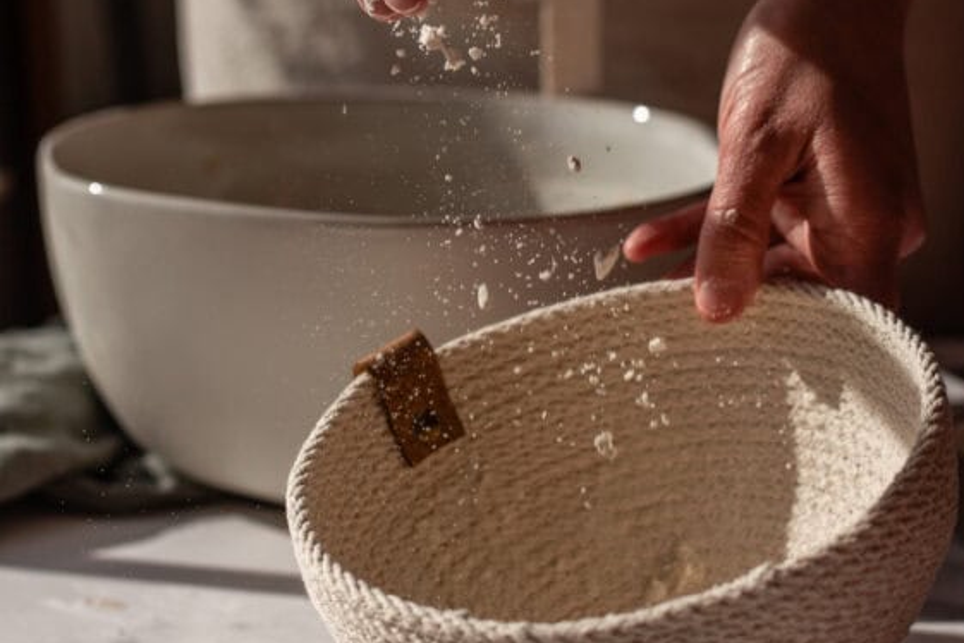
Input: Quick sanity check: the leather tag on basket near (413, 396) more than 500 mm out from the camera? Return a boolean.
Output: true
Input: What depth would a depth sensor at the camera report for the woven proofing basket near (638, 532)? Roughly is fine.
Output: 1046 mm
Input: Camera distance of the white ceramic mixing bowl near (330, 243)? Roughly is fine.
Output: 1054 mm
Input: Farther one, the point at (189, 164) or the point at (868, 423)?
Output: the point at (189, 164)
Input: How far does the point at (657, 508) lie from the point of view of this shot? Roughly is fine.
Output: 1048 mm
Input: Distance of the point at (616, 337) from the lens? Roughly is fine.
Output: 1033 mm
